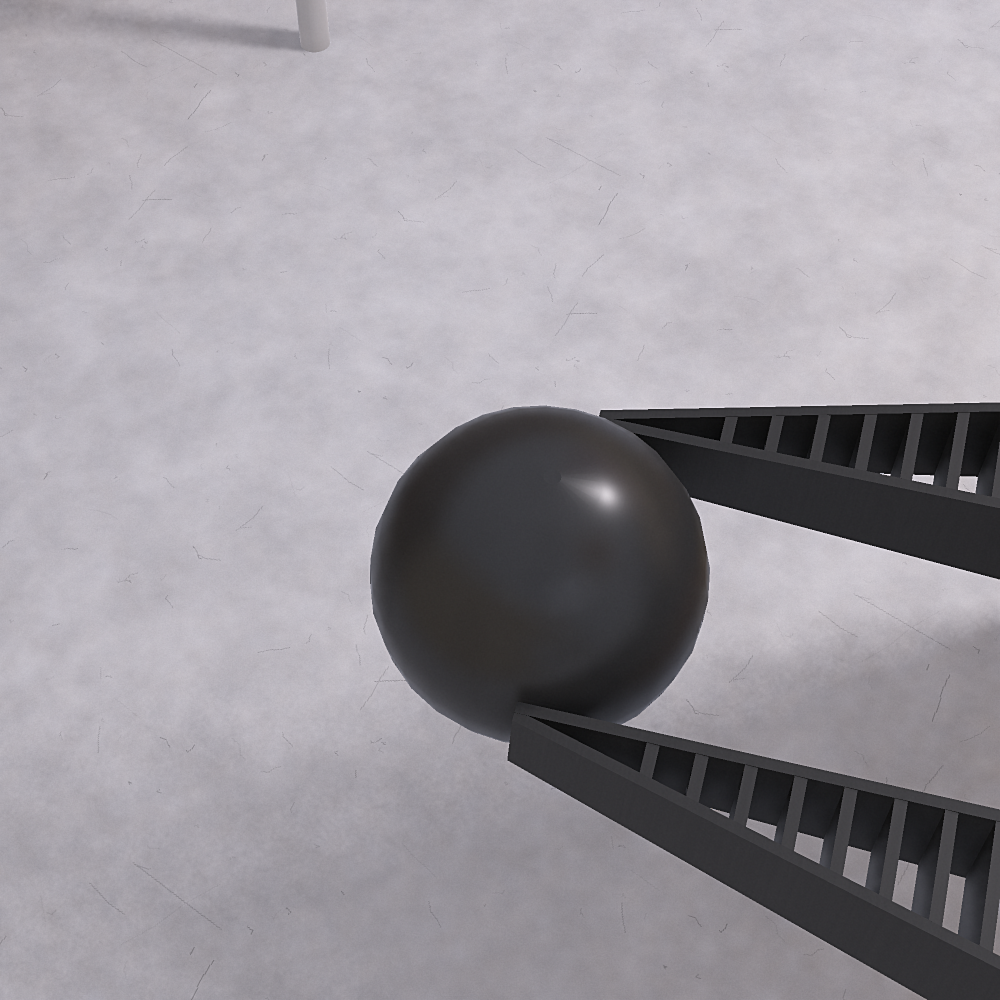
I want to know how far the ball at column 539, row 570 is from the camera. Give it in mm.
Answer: 396 millimetres
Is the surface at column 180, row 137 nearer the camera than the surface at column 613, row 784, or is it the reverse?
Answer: the surface at column 613, row 784
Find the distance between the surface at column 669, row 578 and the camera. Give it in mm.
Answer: 406 millimetres
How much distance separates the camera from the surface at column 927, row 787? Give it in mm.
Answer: 1515 millimetres
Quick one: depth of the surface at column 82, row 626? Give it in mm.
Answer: 1617 millimetres
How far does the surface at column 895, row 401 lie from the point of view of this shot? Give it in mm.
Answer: 1744 millimetres
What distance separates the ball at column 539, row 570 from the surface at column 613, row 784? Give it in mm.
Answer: 42 millimetres
